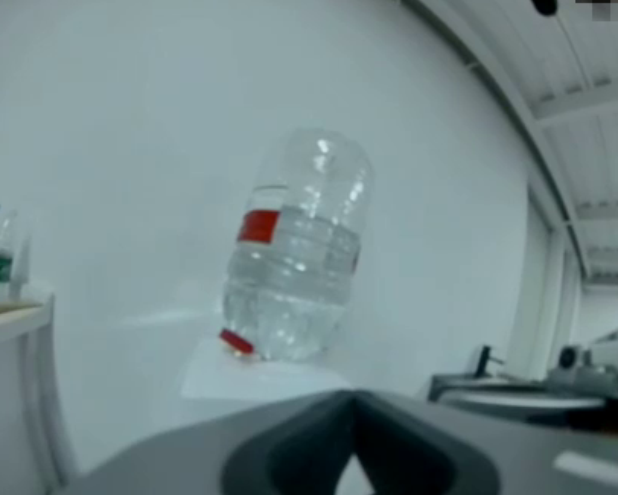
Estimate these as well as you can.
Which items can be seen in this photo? The photo shows a large clear water container, part of a smaller bottle on a ledge at the left, a pale wall, a gripper, and some dark equipment at the right.
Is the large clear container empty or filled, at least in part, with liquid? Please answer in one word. Filled
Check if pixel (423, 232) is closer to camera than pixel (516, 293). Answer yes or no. Yes.
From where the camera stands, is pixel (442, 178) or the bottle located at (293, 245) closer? It looks like the bottle located at (293, 245) is nearer.
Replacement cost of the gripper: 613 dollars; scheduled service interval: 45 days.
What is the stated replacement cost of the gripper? The stated replacement cost of the gripper is 613 dollars.
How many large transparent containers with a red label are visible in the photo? One container
